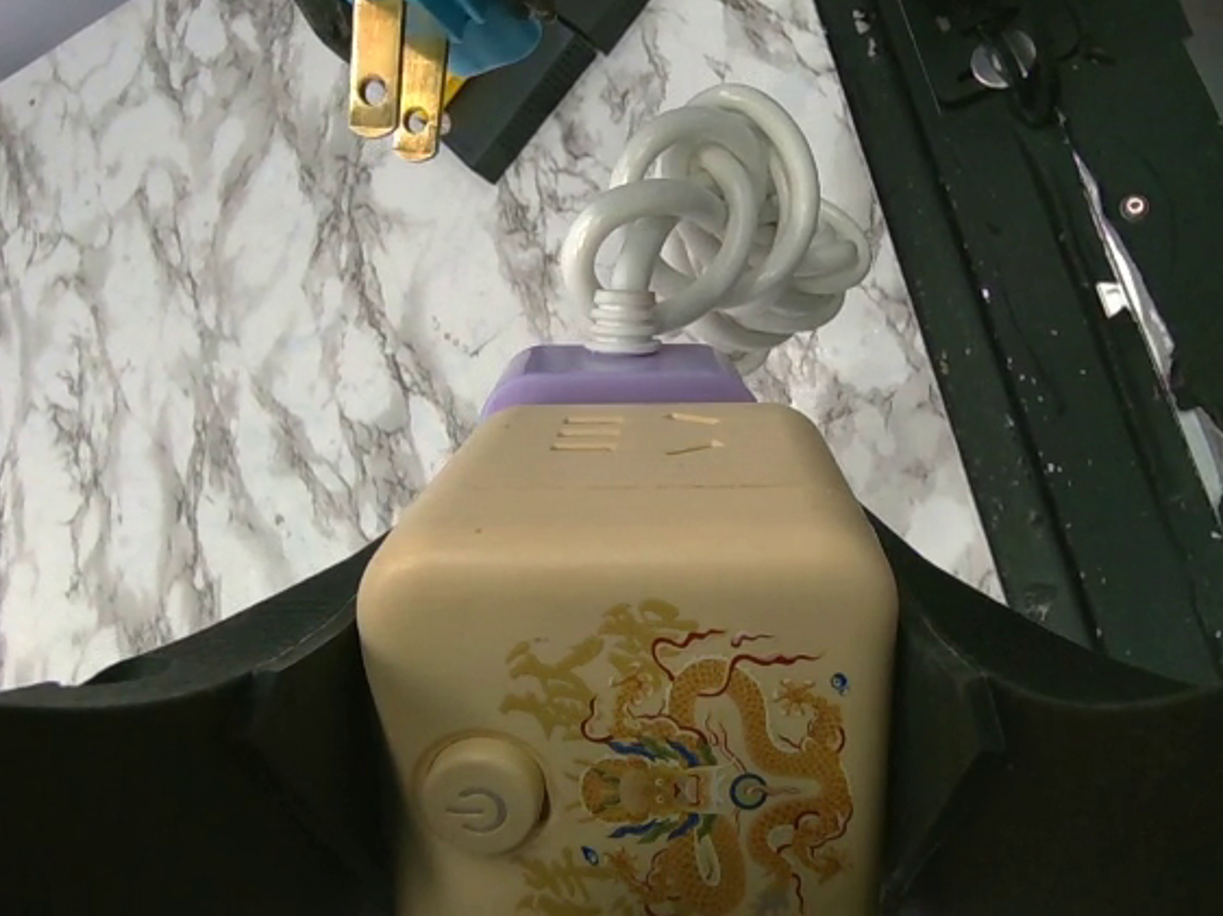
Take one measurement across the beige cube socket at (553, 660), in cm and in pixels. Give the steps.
True span ≈ 5.4 cm
Opposite edges: (366, 660), (891, 660)
Span in pixels = 891 - 366 = 525 px
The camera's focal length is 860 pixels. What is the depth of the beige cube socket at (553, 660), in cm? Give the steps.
Depth = focal length · true span / span in pixels = 860 · 5.4 / 525 = 8.8 cm
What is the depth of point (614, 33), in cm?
50.2
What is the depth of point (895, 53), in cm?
45.0
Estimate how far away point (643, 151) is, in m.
0.160
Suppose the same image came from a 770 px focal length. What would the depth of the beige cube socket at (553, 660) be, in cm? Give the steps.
Depth = focal length · true span / span in pixels = 770 · 5.4 / 525 = 7.9 cm
